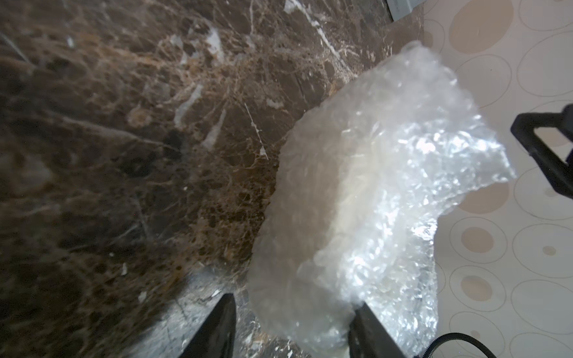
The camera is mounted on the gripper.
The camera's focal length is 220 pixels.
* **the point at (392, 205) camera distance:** 0.08 m
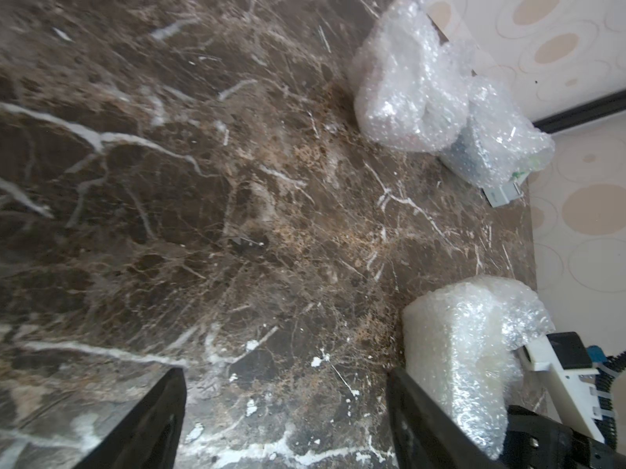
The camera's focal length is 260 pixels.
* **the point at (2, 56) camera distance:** 0.12 m
